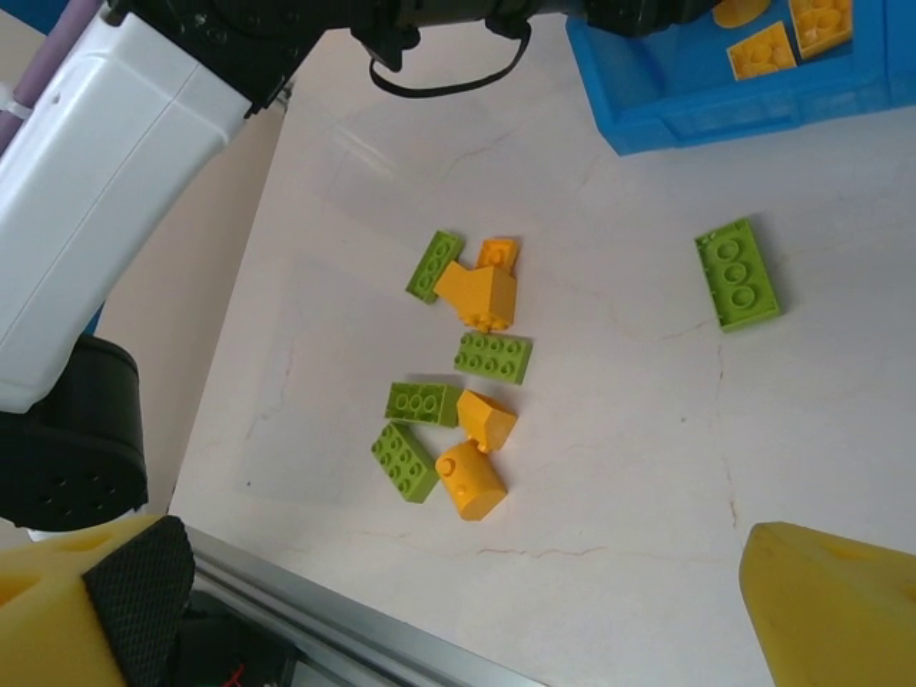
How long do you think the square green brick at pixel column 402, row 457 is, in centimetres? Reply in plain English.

Measured end to end, the square green brick at pixel column 402, row 457 is approximately 6.5 cm.

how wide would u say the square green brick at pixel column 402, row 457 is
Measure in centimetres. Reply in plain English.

From the image, the width of the square green brick at pixel column 402, row 457 is estimated at 3.5 cm.

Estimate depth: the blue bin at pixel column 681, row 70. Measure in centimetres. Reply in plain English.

The range from the camera to the blue bin at pixel column 681, row 70 is 39.8 cm.

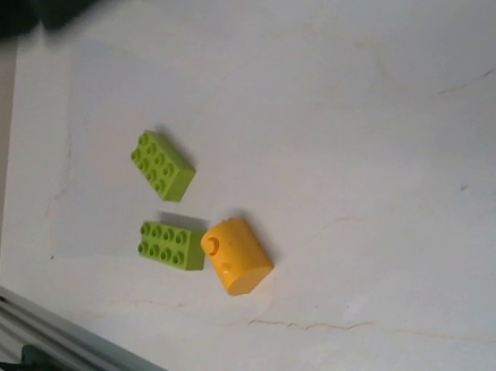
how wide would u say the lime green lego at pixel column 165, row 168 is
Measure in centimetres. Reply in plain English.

From the image, the width of the lime green lego at pixel column 165, row 168 is estimated at 3.6 cm.

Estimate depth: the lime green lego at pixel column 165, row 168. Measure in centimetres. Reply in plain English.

The range from the camera to the lime green lego at pixel column 165, row 168 is 36.7 cm.

